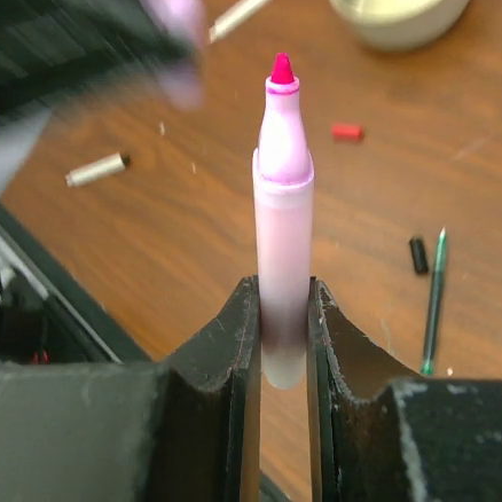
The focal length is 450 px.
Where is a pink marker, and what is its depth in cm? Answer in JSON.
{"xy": [282, 157], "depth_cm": 9.7}
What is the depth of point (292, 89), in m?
0.095
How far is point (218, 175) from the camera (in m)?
0.514
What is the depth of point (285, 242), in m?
0.110
